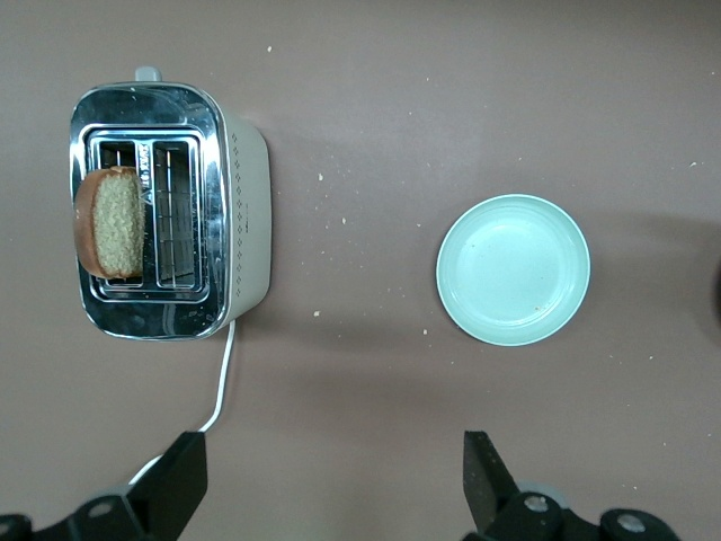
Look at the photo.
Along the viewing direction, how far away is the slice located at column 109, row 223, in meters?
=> 0.392 meters
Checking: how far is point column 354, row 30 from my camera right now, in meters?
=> 0.556 meters
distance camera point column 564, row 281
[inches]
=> 22.6 inches
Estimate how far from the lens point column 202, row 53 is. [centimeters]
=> 56.6 centimeters
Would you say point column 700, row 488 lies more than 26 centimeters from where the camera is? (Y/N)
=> Y
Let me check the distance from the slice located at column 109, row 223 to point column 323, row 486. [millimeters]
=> 461 millimeters
